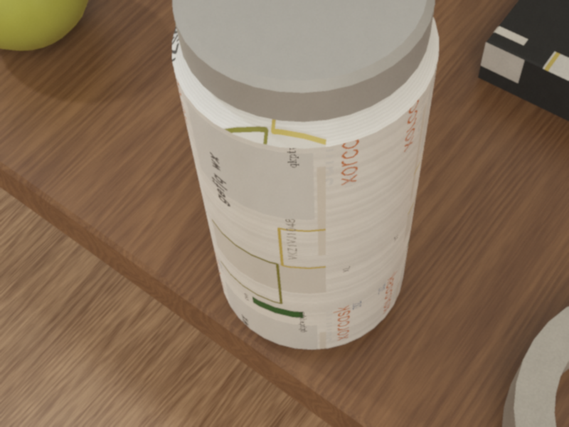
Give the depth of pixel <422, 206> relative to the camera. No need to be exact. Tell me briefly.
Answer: Estimated at 14 inches.
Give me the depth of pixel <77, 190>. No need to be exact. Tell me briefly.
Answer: About 15 inches.
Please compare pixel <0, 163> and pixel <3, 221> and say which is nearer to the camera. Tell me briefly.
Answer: The nearer one is pixel <0, 163>.
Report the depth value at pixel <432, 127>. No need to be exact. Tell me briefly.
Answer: Somewhere near 15 inches.
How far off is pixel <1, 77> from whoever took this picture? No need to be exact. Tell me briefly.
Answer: 16 inches, roughly.
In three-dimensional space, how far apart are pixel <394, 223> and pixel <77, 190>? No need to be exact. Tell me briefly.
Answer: Somewhere around 6 inches.
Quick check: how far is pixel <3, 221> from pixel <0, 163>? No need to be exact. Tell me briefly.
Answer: My estimate is 40 inches.
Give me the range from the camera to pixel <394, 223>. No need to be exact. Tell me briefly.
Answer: It's 11 inches away.
